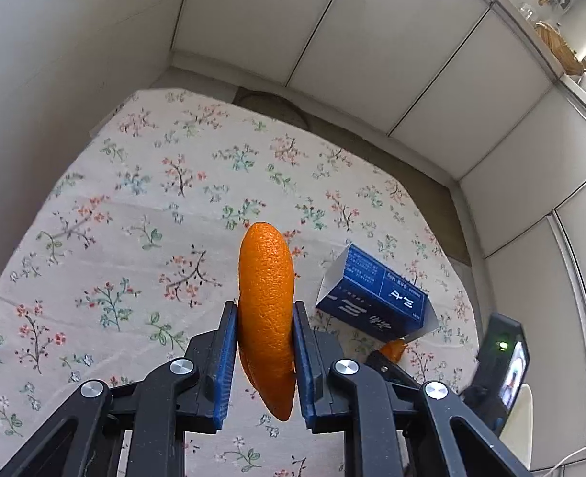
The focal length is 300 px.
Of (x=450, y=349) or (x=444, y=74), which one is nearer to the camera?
(x=450, y=349)

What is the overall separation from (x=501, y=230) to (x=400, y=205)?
673mm

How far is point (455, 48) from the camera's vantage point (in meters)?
0.659

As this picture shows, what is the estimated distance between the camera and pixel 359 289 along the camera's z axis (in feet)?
0.853

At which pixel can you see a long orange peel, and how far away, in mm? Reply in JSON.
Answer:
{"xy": [266, 305], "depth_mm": 105}

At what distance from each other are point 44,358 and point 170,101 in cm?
34.5

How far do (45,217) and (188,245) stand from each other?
0.148m

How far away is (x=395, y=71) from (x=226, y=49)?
522 millimetres

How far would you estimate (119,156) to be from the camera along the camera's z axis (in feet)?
0.906

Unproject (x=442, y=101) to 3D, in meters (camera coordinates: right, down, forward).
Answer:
(0.511, -0.452, 0.824)

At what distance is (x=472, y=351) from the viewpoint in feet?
1.211

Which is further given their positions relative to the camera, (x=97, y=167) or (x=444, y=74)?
(x=444, y=74)

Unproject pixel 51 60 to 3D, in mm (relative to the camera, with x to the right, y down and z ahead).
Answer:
(-339, -261, 258)

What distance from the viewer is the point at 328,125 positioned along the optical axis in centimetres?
97.2

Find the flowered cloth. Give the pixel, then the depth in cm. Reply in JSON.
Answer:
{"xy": [113, 223], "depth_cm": 23.7}

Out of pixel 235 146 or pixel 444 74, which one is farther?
pixel 444 74

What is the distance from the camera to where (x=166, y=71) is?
2.616 ft

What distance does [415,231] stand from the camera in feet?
1.445

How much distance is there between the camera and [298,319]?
0.106m
